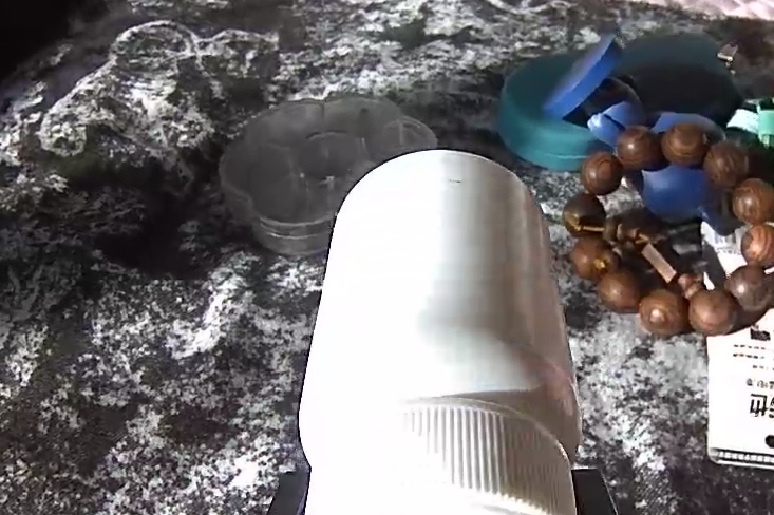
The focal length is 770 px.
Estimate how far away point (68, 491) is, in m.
0.249
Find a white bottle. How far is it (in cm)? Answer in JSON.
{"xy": [439, 397], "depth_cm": 9.3}
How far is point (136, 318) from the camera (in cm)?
30.5
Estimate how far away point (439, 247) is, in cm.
11.0
